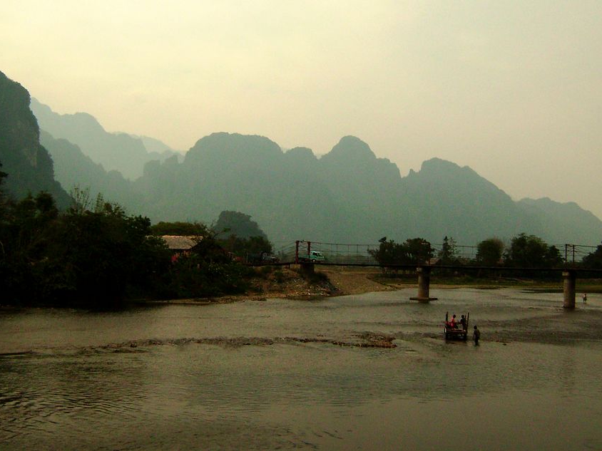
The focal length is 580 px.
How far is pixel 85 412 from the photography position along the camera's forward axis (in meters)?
15.8

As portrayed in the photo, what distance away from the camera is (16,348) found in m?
24.7

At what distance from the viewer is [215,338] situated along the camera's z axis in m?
29.7

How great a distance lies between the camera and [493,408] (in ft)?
60.4

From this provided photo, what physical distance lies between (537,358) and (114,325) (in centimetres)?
2312

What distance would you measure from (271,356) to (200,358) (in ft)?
10.3

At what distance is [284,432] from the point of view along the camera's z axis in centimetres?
1491

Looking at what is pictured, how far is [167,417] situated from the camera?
51.5 ft

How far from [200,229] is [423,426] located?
61.9 metres

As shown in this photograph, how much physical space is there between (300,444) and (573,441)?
292 inches

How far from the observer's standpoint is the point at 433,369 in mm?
24174

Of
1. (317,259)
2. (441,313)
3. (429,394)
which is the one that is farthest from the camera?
(317,259)

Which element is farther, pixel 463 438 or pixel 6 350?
pixel 6 350

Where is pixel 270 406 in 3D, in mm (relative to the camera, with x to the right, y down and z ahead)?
(-912, 5435, 17228)

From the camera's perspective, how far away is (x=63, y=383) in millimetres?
18661

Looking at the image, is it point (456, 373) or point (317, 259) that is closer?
point (456, 373)

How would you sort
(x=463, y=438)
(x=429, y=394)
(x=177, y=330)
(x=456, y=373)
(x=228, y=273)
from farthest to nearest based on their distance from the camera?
(x=228, y=273) → (x=177, y=330) → (x=456, y=373) → (x=429, y=394) → (x=463, y=438)

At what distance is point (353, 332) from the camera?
113 feet

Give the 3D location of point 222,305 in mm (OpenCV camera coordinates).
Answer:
(-6930, 7027, 50331)

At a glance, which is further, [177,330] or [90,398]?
[177,330]

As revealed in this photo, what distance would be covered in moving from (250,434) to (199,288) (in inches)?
1744

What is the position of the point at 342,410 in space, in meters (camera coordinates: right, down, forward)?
(1.24, 5.53, 17.19)

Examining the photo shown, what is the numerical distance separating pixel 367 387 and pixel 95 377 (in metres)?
9.50
